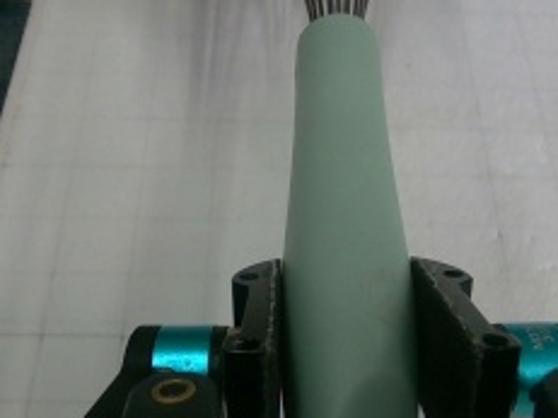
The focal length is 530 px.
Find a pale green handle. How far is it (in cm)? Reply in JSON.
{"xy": [351, 399], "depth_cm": 7.6}
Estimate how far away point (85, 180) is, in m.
0.17
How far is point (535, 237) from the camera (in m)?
0.17
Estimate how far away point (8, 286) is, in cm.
15.8
